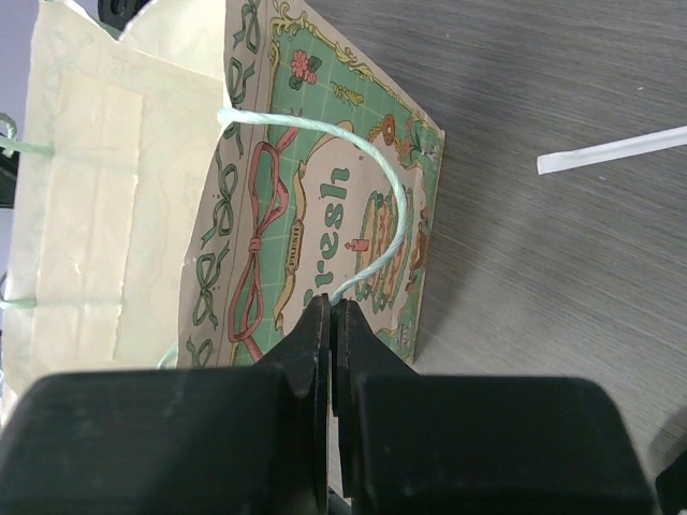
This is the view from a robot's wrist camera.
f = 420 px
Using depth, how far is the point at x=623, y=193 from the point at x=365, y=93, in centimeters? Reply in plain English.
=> Measured in 3D, the distance from the point at x=623, y=193 to the point at x=365, y=93 is 20.5 cm.
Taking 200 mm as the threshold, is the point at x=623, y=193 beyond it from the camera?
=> yep
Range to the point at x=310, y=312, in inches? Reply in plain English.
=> The estimated depth of the point at x=310, y=312 from the camera is 5.0 in.
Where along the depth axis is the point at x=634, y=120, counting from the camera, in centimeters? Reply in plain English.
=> The point at x=634, y=120 is at a depth of 28.7 cm.
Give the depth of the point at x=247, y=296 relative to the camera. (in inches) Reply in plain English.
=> Measured from the camera, the point at x=247, y=296 is 6.1 in away.
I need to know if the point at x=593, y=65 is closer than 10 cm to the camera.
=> nope
